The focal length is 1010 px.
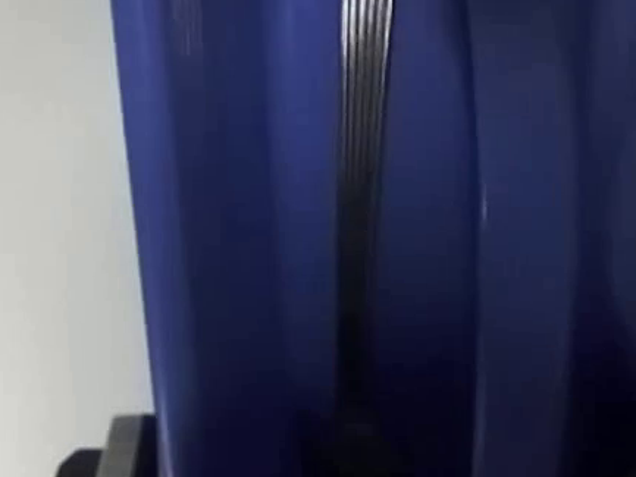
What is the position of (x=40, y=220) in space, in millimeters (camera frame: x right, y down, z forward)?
(-75, -5, 267)

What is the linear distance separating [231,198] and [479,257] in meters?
0.06

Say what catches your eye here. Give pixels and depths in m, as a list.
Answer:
- blue tray (530, 250): 0.214 m

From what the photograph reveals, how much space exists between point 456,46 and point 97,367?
0.13 metres

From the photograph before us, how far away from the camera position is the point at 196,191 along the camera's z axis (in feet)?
0.70

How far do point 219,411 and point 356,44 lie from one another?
87 mm

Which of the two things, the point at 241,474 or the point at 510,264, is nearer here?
the point at 510,264

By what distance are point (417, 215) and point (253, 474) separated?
2.90 inches

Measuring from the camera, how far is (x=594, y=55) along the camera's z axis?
0.686ft

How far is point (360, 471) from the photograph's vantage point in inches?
9.58

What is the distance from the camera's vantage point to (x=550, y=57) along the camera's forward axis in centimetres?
19.8

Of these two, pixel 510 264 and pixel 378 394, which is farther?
pixel 378 394

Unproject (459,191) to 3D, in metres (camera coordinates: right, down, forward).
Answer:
(0.030, -0.010, 0.223)

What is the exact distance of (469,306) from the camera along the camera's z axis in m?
0.23

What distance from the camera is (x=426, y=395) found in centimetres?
23.6

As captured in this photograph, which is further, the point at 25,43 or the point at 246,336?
the point at 25,43

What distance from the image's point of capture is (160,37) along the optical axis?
201 mm

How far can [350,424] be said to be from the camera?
0.24 meters
